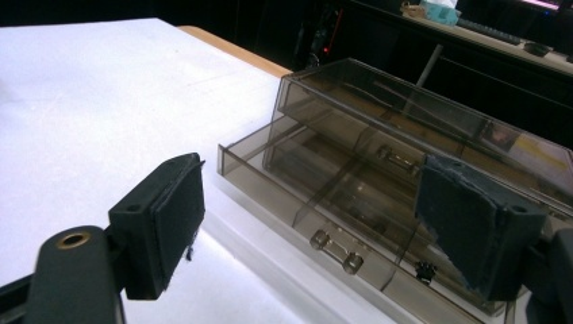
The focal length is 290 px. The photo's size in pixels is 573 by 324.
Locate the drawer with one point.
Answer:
(318, 196)

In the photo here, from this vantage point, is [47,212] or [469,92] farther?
[469,92]

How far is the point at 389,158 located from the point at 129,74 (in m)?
0.367

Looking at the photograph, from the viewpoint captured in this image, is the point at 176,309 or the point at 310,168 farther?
the point at 310,168

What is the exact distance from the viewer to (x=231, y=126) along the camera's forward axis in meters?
0.361

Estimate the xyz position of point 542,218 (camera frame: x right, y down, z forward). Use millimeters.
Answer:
(57, 12, 64)

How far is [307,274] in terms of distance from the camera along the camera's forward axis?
8.78 inches

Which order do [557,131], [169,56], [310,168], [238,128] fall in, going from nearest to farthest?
1. [310,168]
2. [238,128]
3. [169,56]
4. [557,131]

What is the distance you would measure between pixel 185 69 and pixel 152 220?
0.442 m

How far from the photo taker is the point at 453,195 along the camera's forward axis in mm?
82

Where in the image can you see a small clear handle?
[334, 251]

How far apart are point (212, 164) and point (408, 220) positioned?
0.188 metres

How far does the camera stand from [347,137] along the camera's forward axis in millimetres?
235

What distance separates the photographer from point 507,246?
0.066 m

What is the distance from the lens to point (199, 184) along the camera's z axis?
0.315 feet

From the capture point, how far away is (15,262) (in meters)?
0.185

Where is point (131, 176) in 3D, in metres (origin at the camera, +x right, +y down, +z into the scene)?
(-0.138, 0.013, 0.262)

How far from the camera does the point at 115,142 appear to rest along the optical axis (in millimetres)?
292

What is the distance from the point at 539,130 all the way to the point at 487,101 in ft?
0.906
